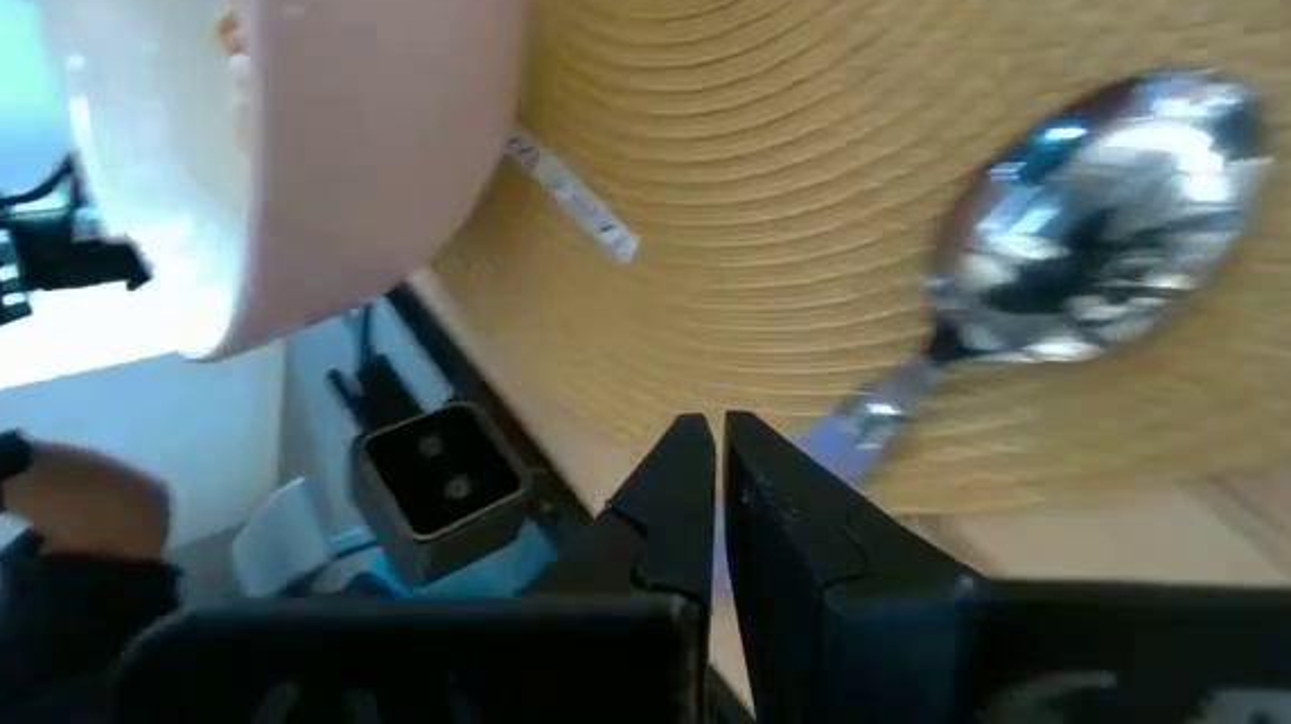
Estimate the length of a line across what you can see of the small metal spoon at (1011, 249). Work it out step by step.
Physical size ≈ 3.4 cm
Edge pixels: (966, 193), (1096, 355)
Size in the image = √((1096 - 966)² + (355 - 193)²) = 208 px
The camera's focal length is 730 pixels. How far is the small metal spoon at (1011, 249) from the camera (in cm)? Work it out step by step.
Depth = focal length × physical size / size in the image = 730 × 3.4 / 208 = 11.9 cm
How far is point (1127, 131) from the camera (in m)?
0.110
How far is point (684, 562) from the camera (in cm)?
6.3
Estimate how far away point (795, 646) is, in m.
0.067
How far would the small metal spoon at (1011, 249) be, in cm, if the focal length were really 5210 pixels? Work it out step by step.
Depth = focal length × physical size / size in the image = 5210 × 3.4 / 208 = 85.2 cm
